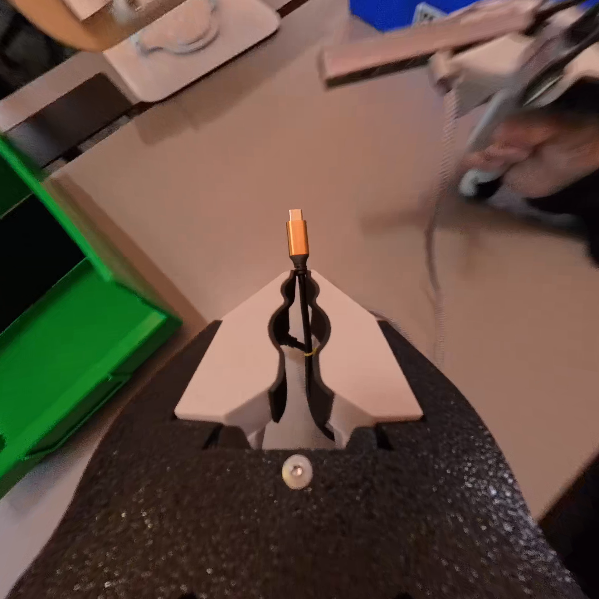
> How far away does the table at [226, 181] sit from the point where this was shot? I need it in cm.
29.1cm
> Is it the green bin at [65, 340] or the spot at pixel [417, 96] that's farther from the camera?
the spot at pixel [417, 96]
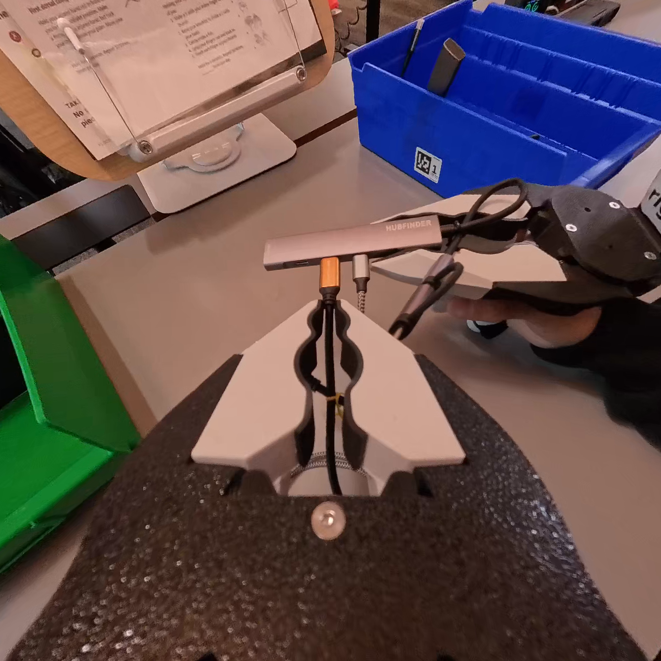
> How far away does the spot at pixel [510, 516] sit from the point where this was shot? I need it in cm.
5.4cm
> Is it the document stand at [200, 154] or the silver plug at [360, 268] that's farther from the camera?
the document stand
